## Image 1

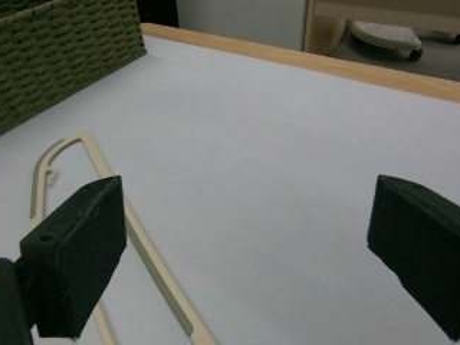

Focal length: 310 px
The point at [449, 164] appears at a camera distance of 30.5 centimeters.
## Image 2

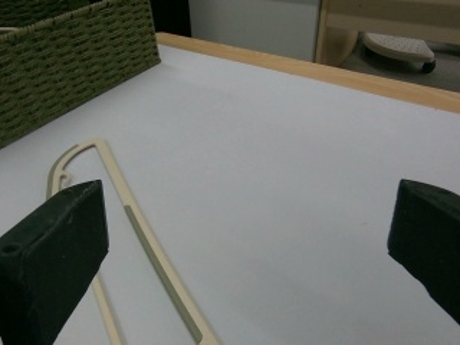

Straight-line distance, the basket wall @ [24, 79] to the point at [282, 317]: 40.1 centimeters.
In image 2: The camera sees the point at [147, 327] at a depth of 21.8 centimeters.
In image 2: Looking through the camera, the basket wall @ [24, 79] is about 38.1 centimeters away.
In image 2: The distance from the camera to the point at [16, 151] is 38.3 centimeters.
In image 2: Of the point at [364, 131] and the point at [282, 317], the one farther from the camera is the point at [364, 131].
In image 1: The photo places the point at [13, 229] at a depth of 28.1 centimeters.
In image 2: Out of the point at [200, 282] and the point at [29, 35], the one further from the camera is the point at [29, 35].
